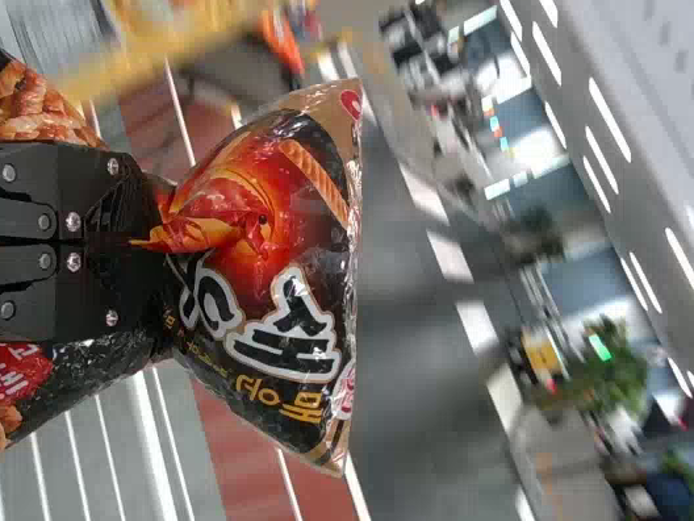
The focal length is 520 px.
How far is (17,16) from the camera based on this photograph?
32.0 cm

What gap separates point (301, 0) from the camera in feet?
1.104

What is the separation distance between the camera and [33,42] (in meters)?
0.316

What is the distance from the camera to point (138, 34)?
0.315 m

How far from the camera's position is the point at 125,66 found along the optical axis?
32.7cm

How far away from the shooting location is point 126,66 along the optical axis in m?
0.327

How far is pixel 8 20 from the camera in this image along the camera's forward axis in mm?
320

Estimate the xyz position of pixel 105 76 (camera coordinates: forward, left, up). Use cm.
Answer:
(32.7, 15.7, 11.9)

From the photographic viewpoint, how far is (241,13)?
326 mm

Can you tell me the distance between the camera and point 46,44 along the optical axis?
315 mm
